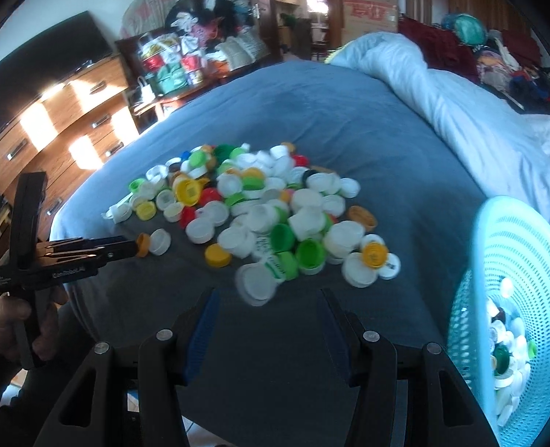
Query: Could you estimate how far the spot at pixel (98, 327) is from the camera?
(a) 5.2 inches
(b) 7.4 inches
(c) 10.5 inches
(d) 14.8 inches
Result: (b)
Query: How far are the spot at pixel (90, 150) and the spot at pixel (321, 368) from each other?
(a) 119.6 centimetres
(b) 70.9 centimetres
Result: (a)
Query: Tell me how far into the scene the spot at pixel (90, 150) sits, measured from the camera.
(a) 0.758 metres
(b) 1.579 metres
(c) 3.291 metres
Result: (a)
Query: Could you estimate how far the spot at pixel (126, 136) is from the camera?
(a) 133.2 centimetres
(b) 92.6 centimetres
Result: (b)
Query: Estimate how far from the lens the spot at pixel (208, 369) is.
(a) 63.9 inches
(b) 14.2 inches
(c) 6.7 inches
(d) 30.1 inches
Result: (c)
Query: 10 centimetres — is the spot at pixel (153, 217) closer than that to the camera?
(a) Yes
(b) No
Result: (b)
